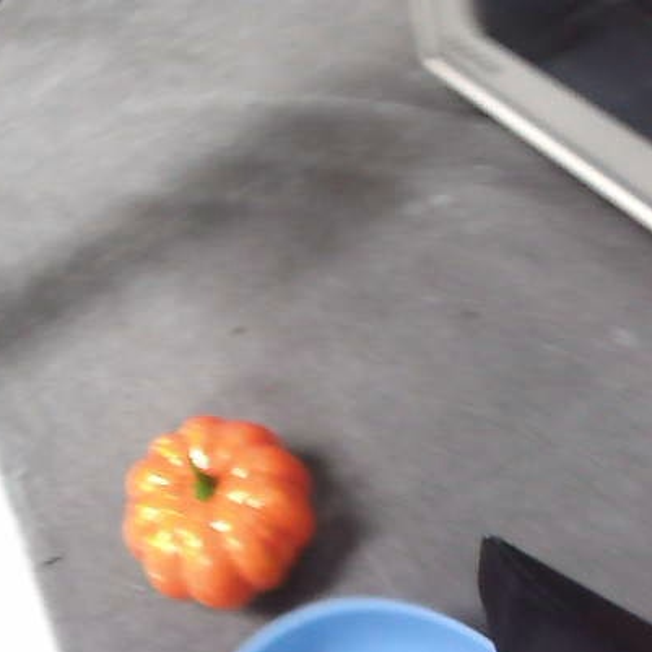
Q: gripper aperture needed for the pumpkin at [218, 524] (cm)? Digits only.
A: 8.1
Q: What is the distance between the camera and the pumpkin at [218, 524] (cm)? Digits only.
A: 30.0
